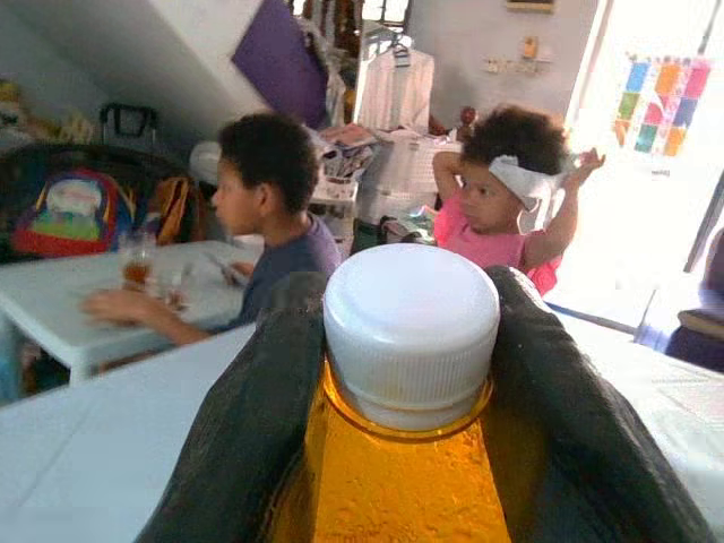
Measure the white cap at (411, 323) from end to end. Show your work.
True size ≈ 3.0 cm
Edge pixels: (411, 244), (411, 430)
Size in the image = 430 - 244 = 186 px
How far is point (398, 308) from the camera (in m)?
0.066
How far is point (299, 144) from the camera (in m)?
0.856
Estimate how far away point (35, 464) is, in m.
0.288
